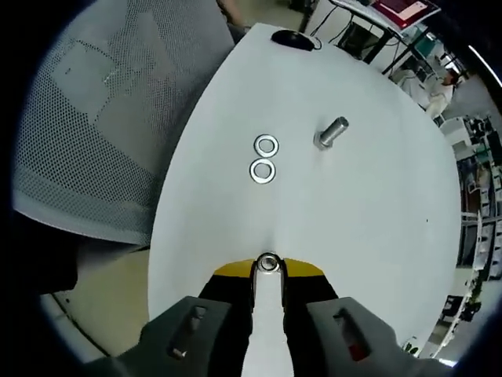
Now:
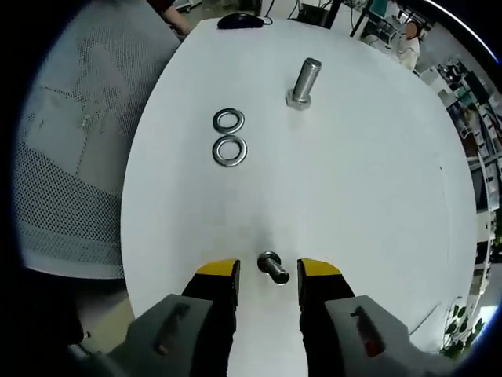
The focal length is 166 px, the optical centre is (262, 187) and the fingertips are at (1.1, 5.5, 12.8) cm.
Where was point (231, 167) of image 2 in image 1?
[260, 185]
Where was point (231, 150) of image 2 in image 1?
[264, 171]
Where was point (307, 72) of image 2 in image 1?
[336, 127]
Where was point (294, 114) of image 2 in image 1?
[317, 153]
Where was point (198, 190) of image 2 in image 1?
[231, 195]
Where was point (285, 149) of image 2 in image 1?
[302, 181]
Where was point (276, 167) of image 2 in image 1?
[292, 193]
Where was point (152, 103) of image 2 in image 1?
[202, 104]
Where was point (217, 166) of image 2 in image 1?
[250, 181]
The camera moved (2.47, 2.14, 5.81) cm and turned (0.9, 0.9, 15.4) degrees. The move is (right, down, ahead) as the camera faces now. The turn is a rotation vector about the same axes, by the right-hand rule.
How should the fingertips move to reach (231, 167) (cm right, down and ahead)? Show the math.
Match in image 1: (260, 185)
Lens distortion: small
Corrected for the turn = (260, 185) rotated by (-0.9, -0.9, -15.4) degrees = (257, 189)
Shift in x = 257 - 231 = 26 px
Pixels from centre = 257 - 262 = -5 px
Depth = (focal length * move right - pixels from centre * move ahead) / shift = (166 * 2.47 - (-5) * 5.81) / 26 = (410.02 - (-29.05)) / 26 = 439.07 / 26 = 16.9 cm
Right of the camera = (x - centre x) * depth / focal length = (231 - 262) * 16.9 / 166 = -3.2 cm
Down from the camera = (y - centre y) * depth / focal length = (167 - 187) * 16.9 / 166 = -2.0 cm
Offset = (right, down, depth) - fingertips = (-3.2, -2.0, 16.9) - (1.1, 5.5, 12.8) = (-4.3, -7.5, 4.1) cm
Between the fingers? no
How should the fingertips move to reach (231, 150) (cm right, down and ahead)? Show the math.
Match in image 1: (264, 171)
Lens distortion: small
Corrected for the turn = (264, 171) rotated by (-0.9, -0.9, -15.4) degrees = (257, 174)
Shift in x = 257 - 231 = 26 px
Pixels from centre = 257 - 262 = -5 px
Depth = (focal length * move right - pixels from centre * move ahead) / shift = (166 * 2.47 - (-5) * 5.81) / 26 = (410.02 - (-29.05)) / 26 = 439.07 / 26 = 16.9 cm
Right of the camera = (x - centre x) * depth / focal length = (231 - 262) * 16.9 / 166 = -3.2 cm
Down from the camera = (y - centre y) * depth / focal length = (150 - 187) * 16.9 / 166 = -3.8 cm
Offset = (right, down, depth) - fingertips = (-3.2, -3.8, 16.9) - (1.1, 5.5, 12.8) = (-4.3, -9.3, 4.1) cm
Between the fingers? no
